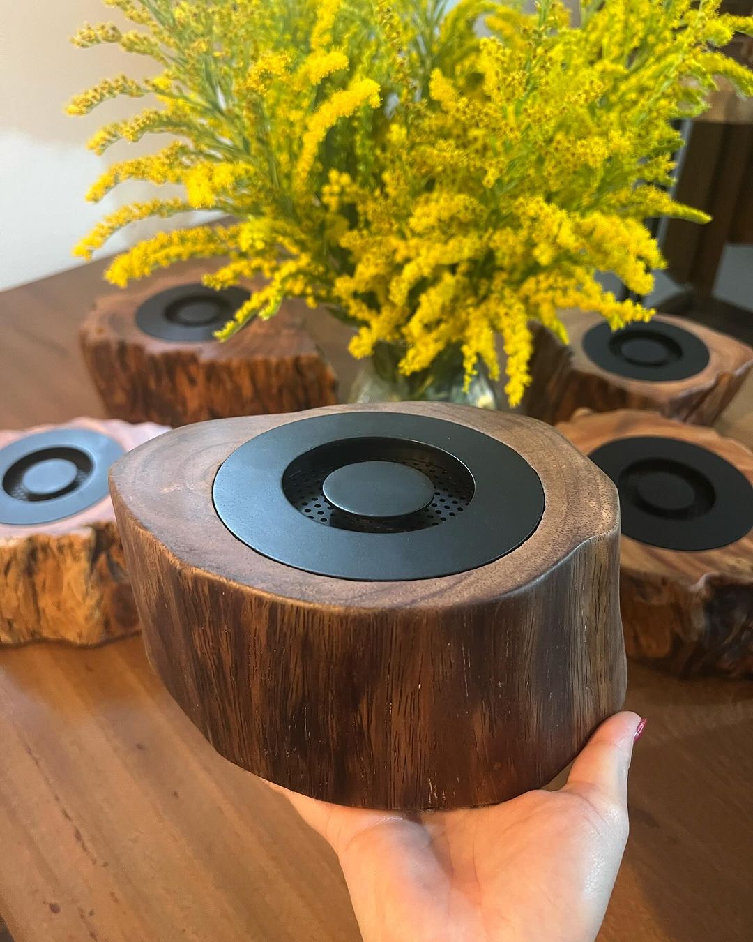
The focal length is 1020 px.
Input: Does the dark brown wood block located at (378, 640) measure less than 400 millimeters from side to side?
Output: yep
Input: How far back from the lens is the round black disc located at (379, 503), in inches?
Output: approximately 14.9 inches
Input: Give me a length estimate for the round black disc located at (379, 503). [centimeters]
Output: approximately 12.4 centimeters
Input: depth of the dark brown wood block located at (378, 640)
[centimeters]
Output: approximately 33.2 centimeters
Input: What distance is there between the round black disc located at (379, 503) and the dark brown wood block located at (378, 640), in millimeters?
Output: approximately 64 millimeters
